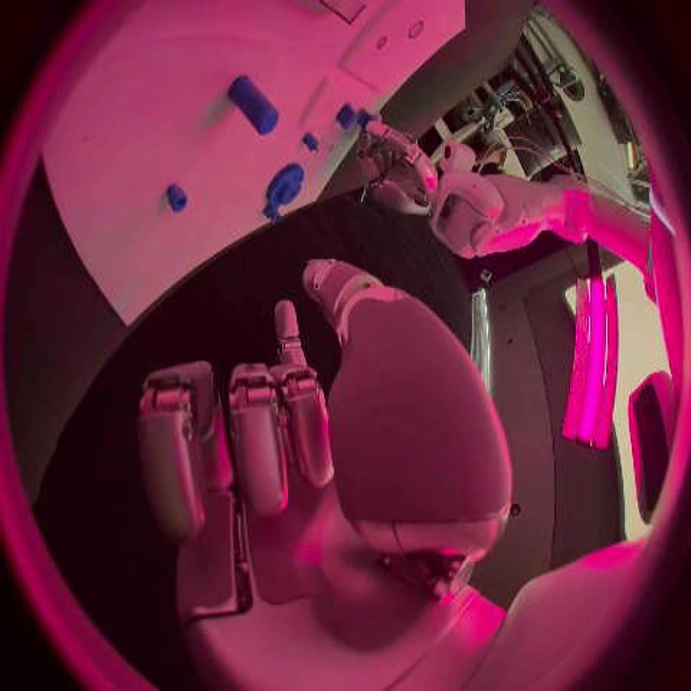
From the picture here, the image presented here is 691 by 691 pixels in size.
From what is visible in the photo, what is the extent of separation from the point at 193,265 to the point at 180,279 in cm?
2.4

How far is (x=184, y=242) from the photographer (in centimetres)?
15.8

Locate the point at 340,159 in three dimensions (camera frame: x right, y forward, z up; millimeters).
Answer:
(1, 299, 279)

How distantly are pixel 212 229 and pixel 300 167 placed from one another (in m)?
0.135

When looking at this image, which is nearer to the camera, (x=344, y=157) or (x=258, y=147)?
(x=258, y=147)

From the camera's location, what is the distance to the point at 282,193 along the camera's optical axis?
0.232 m

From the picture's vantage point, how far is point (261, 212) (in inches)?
9.95

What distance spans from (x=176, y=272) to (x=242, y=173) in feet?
0.409

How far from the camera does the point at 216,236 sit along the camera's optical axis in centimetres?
20.5

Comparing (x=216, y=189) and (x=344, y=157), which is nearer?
(x=216, y=189)

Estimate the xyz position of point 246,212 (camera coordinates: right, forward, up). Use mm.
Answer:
(-126, 220, 144)

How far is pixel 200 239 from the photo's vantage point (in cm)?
18.1

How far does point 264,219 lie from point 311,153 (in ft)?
0.373

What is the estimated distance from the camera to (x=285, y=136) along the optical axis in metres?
0.156

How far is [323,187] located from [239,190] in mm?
245

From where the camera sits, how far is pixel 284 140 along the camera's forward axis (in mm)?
160

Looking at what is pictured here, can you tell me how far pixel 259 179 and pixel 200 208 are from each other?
7.7 centimetres

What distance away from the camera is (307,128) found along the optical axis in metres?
0.168

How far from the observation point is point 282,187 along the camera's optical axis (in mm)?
224

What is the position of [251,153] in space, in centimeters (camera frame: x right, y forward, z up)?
(-8.7, 14.2, 15.0)
